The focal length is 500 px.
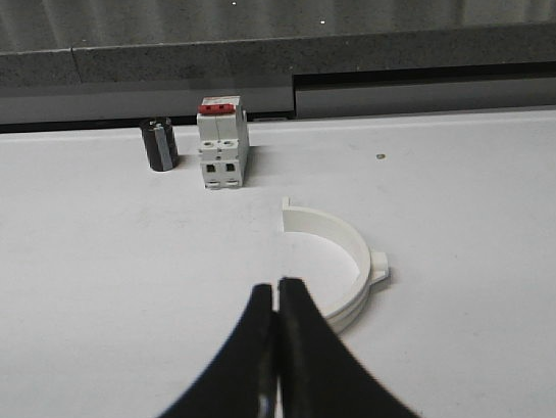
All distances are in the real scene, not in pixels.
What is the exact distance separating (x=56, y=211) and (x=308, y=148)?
245 mm

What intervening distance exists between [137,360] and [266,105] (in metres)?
0.338

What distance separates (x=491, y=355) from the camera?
11.68 inches

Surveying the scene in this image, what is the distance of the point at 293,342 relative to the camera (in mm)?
90

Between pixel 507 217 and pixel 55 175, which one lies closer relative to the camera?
pixel 507 217

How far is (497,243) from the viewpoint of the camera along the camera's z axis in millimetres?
372

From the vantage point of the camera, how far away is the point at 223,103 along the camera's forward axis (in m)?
0.448

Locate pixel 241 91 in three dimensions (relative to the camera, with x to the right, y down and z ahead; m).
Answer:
(-0.041, -0.132, 0.558)

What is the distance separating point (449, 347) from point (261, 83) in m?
0.353

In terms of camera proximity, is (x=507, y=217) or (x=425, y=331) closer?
(x=425, y=331)

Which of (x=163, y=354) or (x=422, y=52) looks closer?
(x=163, y=354)

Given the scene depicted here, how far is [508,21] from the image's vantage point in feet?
1.598

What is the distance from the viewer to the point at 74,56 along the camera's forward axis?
20.50 inches

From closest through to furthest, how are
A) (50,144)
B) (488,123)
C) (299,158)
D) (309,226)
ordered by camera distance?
1. (309,226)
2. (299,158)
3. (488,123)
4. (50,144)

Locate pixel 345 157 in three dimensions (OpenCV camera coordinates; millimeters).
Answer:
(66, -50, 489)

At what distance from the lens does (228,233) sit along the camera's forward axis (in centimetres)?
40.7

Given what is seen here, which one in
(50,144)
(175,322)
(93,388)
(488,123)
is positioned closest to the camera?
(93,388)

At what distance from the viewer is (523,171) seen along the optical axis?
0.448 meters

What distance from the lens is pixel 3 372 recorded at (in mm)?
313

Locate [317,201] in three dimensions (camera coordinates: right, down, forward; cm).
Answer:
(3.4, -0.6, 43.4)

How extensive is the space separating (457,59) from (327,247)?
0.257 metres

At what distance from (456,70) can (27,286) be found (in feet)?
1.491

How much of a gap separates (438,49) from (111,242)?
14.10 inches
